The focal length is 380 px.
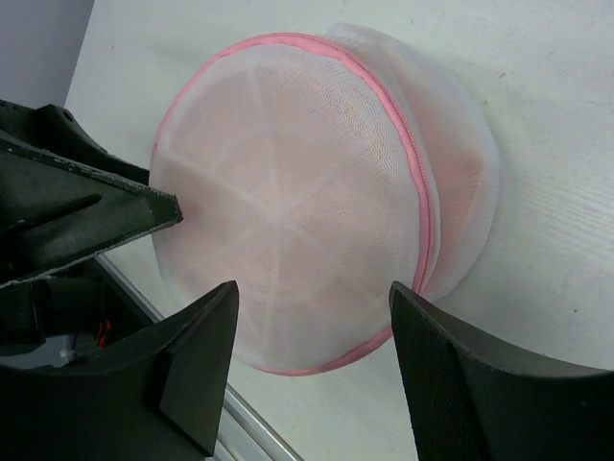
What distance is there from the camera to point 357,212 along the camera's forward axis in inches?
5.80

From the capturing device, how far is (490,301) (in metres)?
0.229

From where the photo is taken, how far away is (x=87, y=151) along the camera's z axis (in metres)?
0.239

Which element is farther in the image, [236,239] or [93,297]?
[93,297]

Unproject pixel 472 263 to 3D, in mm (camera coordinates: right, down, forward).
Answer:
(98, 17, 234)

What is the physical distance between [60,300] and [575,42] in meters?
0.480

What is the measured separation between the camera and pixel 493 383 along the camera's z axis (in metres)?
0.063

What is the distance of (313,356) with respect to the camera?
16.3cm

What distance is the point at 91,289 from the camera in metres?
0.420

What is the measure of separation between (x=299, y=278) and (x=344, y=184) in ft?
0.145

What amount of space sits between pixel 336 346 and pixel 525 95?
18.8 cm

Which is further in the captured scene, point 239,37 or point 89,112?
point 89,112

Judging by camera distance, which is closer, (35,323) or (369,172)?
(369,172)

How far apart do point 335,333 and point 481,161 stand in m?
0.138

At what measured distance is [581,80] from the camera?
210 mm

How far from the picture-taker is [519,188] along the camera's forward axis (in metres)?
0.223

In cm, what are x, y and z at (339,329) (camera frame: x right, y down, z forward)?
(1.0, 3.9, 15.7)
